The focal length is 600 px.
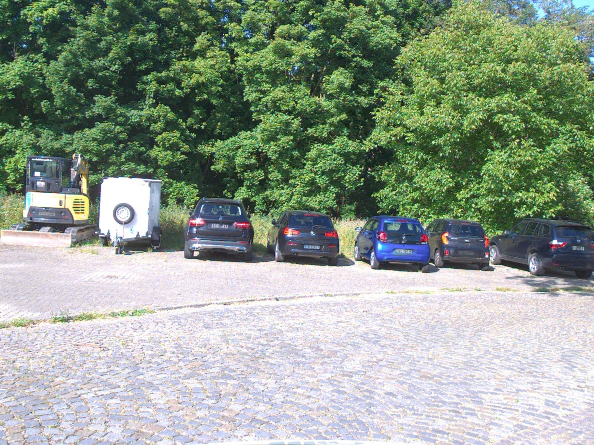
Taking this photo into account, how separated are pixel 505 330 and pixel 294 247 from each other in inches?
331

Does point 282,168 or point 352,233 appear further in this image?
point 282,168

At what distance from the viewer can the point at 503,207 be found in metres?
29.0

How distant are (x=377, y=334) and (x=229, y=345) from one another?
2059 millimetres

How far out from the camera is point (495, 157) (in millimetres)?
25145

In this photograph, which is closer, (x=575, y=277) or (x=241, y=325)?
(x=241, y=325)

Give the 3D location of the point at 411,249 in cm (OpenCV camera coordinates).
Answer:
(316, 70, 1667)

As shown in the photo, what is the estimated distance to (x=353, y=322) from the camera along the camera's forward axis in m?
8.42

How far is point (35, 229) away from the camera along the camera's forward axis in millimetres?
18437

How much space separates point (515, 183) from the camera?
2527cm

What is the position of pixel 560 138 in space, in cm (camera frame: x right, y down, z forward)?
(1114, -338, 2561)

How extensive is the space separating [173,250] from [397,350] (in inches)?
468

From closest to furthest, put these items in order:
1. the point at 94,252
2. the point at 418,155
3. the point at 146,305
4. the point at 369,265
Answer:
the point at 146,305, the point at 94,252, the point at 369,265, the point at 418,155

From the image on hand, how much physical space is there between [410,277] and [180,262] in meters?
5.76

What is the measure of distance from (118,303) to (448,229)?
39.9ft

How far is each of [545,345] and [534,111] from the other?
18878 millimetres

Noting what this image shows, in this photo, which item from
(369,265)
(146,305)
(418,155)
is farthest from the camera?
(418,155)

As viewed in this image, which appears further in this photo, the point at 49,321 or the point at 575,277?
the point at 575,277

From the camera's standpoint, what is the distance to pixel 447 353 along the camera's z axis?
6.88 metres

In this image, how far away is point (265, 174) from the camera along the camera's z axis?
31833 mm

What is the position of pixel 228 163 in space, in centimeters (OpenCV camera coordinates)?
(-358, -293, 3105)

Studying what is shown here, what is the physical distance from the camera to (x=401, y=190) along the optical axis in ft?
98.6

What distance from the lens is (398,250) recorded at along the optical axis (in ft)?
54.9
